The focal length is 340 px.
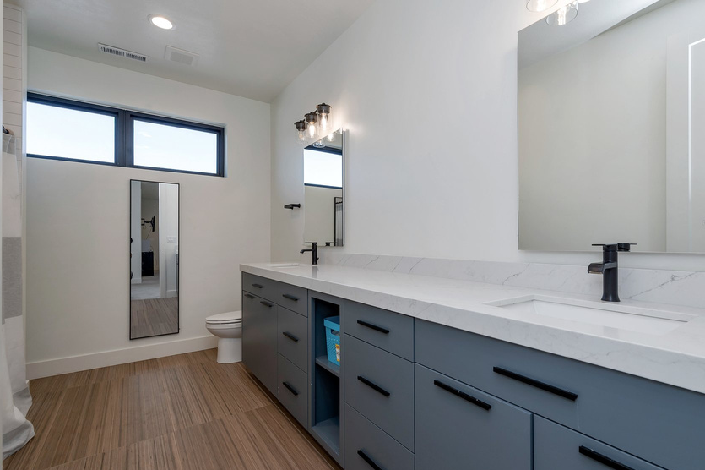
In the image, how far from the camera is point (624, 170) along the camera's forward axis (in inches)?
44.1

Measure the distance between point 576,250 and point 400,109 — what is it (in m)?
1.35

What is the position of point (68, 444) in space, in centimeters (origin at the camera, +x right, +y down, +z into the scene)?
(-151, 113, 198)

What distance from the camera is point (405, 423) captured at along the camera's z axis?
1157 millimetres

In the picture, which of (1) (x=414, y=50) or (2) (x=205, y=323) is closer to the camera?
(1) (x=414, y=50)

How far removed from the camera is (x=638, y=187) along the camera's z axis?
3.55 ft

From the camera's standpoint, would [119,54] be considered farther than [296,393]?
Yes

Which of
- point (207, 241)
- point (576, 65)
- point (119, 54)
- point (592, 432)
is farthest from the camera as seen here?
point (207, 241)

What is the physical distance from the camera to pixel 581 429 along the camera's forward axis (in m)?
0.68

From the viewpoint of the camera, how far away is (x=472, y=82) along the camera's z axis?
1655mm

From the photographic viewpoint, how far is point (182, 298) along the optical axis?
3577mm

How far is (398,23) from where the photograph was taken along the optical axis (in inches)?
84.8

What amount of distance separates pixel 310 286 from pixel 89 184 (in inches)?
103

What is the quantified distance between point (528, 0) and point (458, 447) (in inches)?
64.5

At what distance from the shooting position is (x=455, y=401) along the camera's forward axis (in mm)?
975

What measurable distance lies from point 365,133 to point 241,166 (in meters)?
1.94

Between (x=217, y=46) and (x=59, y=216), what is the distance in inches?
76.5

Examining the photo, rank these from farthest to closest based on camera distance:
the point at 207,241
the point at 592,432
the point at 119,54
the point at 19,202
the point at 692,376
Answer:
the point at 207,241 → the point at 119,54 → the point at 19,202 → the point at 592,432 → the point at 692,376

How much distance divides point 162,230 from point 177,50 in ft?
5.28

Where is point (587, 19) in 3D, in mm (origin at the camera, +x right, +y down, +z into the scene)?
(887, -808, 1232)

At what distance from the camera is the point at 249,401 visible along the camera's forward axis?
94.4 inches

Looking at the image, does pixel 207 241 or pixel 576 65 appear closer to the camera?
pixel 576 65

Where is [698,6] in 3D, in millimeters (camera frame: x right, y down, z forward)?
(1052, -693, 964)
